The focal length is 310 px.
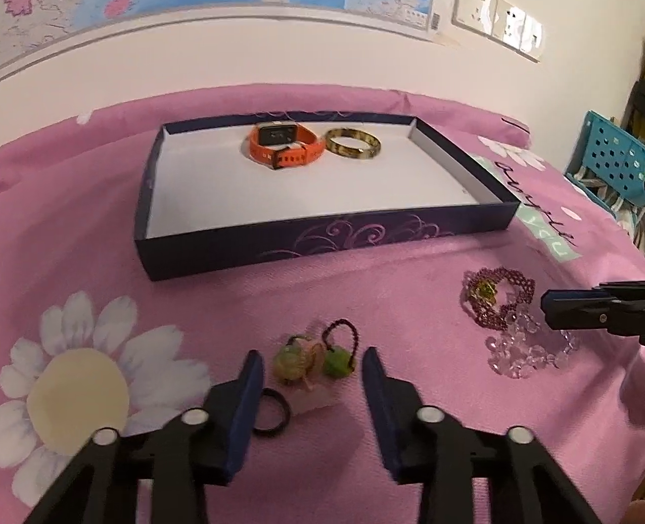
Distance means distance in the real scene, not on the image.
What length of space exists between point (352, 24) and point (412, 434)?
440 mm

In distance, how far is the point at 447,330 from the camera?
16.6cm

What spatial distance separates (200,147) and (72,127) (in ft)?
0.62

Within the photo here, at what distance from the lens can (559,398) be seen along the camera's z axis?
0.445 feet

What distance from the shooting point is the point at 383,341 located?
0.514ft

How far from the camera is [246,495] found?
94 millimetres

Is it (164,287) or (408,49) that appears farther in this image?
(408,49)

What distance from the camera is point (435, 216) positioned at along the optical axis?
8.10 inches

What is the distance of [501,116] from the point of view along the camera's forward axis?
0.48 m

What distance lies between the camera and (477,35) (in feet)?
1.20

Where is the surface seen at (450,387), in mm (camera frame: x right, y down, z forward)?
(66, 63, 141)

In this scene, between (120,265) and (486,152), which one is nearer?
(120,265)

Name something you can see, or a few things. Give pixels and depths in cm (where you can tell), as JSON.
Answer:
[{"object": "tortoiseshell bangle", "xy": [353, 143]}, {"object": "purple beaded bracelet", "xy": [498, 296]}, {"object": "orange watch", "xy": [283, 146]}, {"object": "clear crystal bracelet", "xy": [523, 351]}, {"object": "blue perforated crate", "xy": [609, 154]}, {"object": "dark blue box", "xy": [323, 248], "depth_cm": 19.3}]

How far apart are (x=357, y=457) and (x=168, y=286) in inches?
5.29

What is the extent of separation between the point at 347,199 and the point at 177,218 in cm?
13.0

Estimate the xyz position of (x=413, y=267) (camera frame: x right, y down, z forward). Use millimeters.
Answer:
(61, 3, 201)

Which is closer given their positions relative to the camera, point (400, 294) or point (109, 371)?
point (109, 371)

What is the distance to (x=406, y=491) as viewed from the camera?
0.332ft
